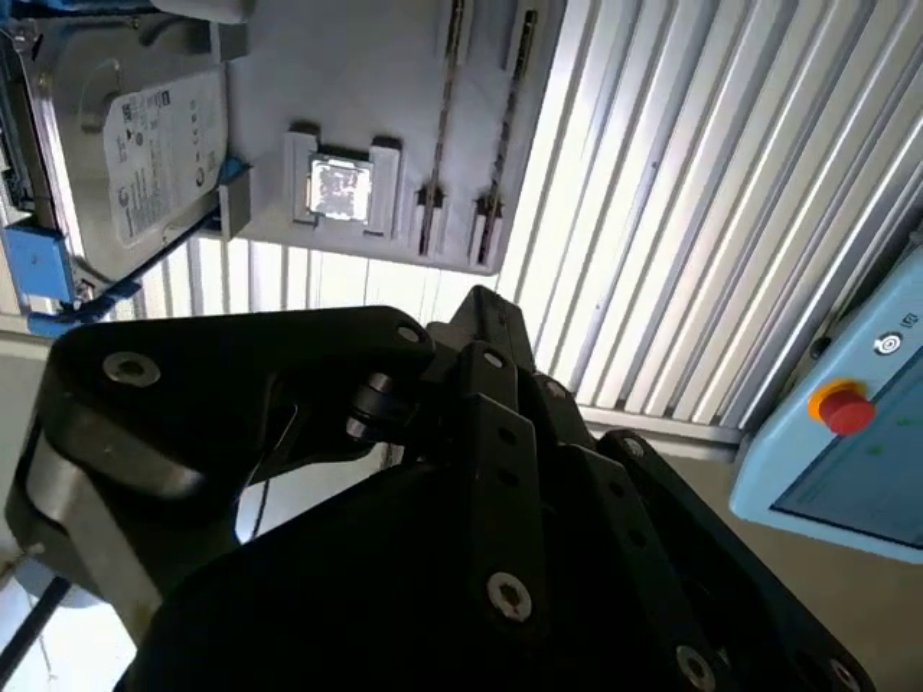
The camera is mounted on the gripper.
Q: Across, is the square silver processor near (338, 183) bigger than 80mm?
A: no
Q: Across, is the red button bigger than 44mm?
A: no
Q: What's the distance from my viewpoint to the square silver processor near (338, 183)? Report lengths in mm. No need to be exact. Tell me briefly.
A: It's 329mm away.
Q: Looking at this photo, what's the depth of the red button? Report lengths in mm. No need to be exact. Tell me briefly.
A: Somewhere near 373mm.
